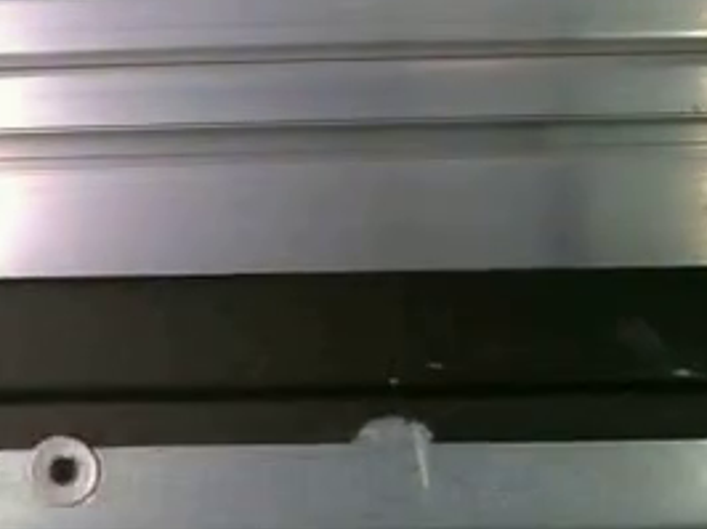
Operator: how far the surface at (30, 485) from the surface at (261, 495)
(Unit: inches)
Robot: Roughly 0.6 in
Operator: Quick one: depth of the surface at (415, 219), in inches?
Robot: Roughly 9.9 in
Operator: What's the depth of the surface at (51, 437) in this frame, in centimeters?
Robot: Roughly 7.2 cm
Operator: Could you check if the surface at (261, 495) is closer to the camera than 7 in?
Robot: Yes
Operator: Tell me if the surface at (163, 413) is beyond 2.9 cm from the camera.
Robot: Yes
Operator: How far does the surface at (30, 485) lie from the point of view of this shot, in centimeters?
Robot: Roughly 7.2 cm
